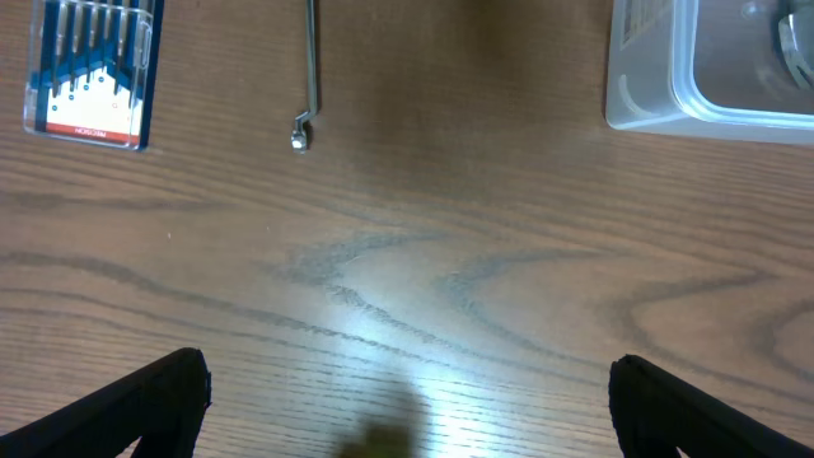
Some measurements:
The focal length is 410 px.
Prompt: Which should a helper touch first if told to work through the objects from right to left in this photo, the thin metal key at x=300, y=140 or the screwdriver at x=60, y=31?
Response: the thin metal key

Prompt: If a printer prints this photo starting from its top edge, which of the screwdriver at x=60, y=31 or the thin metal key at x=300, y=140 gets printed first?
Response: the screwdriver

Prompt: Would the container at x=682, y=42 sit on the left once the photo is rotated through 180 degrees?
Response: yes

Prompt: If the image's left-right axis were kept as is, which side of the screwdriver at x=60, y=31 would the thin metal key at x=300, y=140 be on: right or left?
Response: right

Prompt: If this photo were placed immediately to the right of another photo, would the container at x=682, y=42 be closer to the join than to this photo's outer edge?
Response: no

